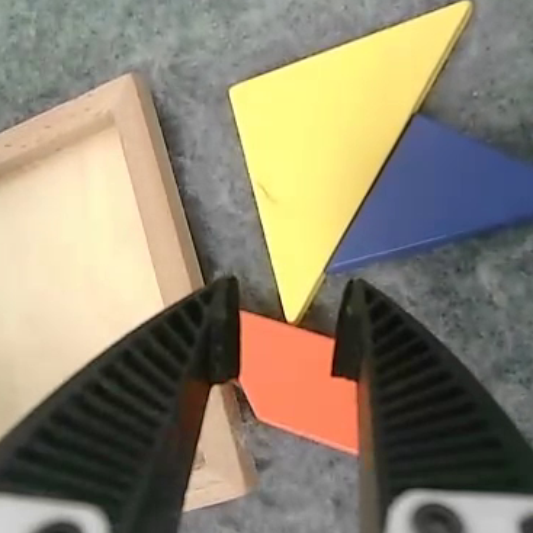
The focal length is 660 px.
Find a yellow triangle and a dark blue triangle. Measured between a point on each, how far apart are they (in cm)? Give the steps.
Yellow triangle: pixel (321, 119), depth ≈ 17.9 cm
Dark blue triangle: pixel (443, 189), depth ≈ 16.6 cm
Difference across the image ≈ 3.5 cm
Depth difference = 17.9 - 16.6 = 1.3 cm
Total distance = sqrt(difference across the image^2 + depth difference^2) = sqrt(3.5^2 + 1.3^2) = 3.7 cm
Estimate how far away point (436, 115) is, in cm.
17.7
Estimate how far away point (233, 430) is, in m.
0.180
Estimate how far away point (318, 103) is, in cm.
18.0
